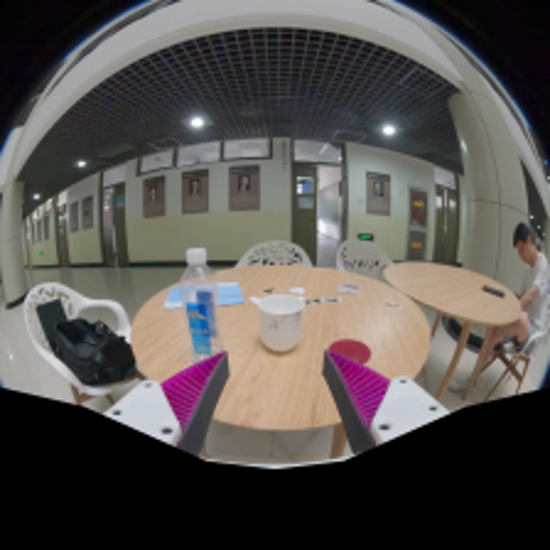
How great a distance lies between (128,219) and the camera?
402.2 cm

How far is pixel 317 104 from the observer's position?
7.511 ft

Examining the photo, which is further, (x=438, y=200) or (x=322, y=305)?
(x=438, y=200)

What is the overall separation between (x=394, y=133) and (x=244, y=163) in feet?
9.927

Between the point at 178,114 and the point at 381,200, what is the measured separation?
432.2 centimetres

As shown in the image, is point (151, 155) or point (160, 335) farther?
point (151, 155)

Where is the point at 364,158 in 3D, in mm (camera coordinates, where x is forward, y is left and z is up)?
(3895, -1942, 2522)

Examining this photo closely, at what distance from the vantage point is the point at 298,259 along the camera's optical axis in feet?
5.696

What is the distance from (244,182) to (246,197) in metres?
0.311

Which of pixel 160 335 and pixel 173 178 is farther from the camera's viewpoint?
pixel 173 178

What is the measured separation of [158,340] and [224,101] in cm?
306.7

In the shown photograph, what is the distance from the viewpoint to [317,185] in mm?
4229

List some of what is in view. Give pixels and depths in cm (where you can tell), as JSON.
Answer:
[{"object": "blue label", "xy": [200, 298], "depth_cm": 32.0}, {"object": "white cup", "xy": [281, 320], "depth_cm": 39.3}, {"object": "person", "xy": [531, 276]}, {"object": "white chair", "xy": [109, 315], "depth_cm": 202.5}, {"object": "round wooden table", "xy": [259, 374], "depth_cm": 36.0}]

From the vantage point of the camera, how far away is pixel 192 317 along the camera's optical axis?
0.326 meters

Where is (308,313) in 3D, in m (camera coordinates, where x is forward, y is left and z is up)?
(0.604, -0.094, -0.111)

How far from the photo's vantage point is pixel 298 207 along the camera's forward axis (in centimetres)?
435.5

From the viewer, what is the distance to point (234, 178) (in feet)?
13.010

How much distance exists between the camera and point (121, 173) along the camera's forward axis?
12.060 feet
